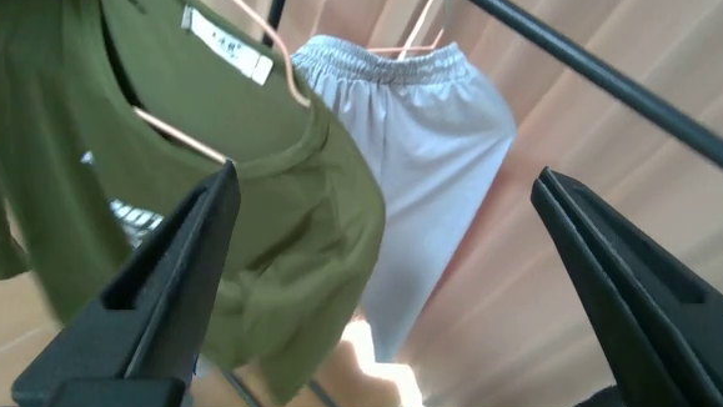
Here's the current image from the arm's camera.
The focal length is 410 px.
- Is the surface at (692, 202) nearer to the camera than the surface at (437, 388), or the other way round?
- The surface at (692, 202).
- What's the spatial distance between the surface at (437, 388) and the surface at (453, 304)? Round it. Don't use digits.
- Thirty-seven centimetres.
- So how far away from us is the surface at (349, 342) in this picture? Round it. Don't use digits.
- One hundred twenty-five centimetres.
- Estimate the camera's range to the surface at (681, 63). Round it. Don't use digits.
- Fifty-seven centimetres.
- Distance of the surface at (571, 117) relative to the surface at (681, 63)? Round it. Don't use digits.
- Sixteen centimetres.
